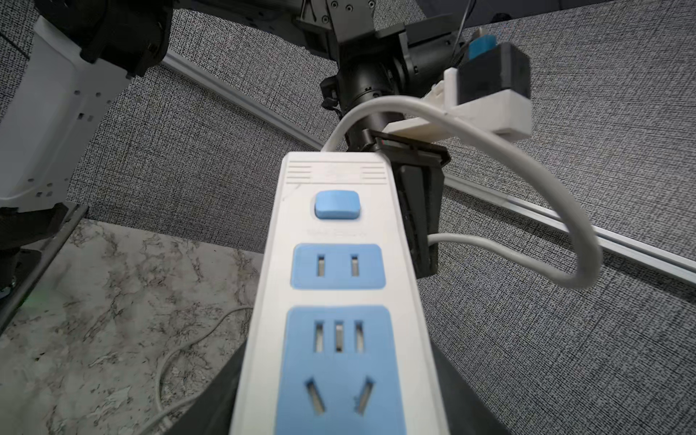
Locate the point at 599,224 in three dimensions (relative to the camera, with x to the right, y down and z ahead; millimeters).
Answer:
(505, 25, 470)

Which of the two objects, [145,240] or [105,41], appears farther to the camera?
[145,240]

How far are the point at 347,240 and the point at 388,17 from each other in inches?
38.67

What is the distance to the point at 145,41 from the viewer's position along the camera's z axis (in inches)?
10.78

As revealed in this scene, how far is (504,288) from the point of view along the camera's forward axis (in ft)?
1.82

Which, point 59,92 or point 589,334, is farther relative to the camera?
point 589,334

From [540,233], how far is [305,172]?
2.038 ft

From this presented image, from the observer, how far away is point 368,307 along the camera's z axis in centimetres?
8.5

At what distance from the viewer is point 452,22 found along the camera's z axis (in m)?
0.22

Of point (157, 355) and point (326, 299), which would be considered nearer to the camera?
point (326, 299)

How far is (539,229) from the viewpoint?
54.1 centimetres

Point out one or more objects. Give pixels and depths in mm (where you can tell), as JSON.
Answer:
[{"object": "cord", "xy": [395, 102]}, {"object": "strip", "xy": [331, 286], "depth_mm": 90}, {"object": "desk", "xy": [94, 301], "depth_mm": 400}]

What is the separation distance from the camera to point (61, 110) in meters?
0.25

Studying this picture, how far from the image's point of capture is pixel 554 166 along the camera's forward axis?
555mm

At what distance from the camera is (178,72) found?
59.5 centimetres

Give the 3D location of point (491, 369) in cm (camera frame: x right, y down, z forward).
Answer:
(33.3, 32.4, 53.0)

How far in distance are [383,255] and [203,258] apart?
68.5 centimetres

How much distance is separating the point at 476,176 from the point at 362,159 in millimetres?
675
